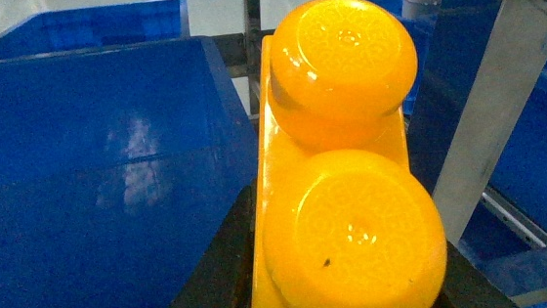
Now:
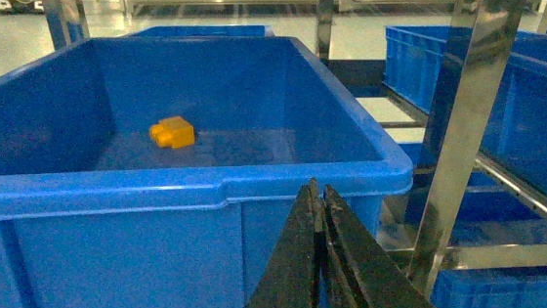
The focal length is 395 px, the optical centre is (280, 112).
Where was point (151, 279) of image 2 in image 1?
out of view
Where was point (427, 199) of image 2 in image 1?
hidden
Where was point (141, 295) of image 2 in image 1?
out of view
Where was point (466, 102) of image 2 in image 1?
[447, 194]
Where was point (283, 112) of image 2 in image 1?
[207, 129]
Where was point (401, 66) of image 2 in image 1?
hidden
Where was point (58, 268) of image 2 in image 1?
out of view
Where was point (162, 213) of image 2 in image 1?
out of view
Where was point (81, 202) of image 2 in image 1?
out of view
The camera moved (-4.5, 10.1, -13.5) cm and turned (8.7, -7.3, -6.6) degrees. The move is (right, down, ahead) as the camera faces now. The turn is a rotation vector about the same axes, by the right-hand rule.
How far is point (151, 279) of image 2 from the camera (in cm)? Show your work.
In image 1: out of view, so can't triangulate
Depth by eye ≈ 23.8 cm
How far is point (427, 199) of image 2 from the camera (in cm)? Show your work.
In image 1: hidden, so can't triangulate
Depth by eye ≈ 38.9 cm
